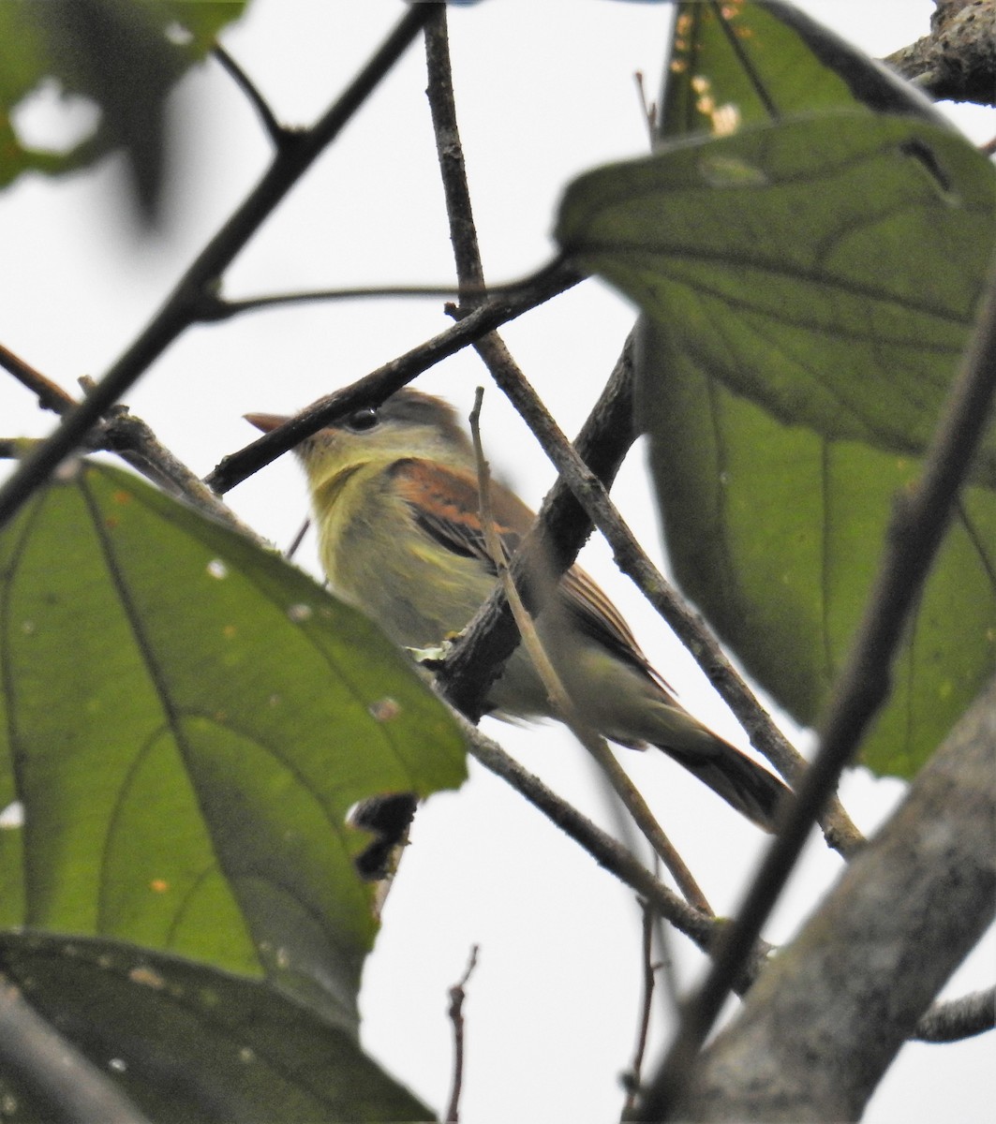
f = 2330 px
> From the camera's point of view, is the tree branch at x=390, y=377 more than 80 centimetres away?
no
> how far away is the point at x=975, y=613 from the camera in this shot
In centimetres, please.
Around 28.4 centimetres.
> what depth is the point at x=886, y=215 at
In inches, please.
It's 10.1 inches away.
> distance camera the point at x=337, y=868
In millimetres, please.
About 275 millimetres from the camera.
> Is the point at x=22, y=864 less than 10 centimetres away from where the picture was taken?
no
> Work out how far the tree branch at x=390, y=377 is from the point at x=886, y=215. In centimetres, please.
About 12.7 centimetres.
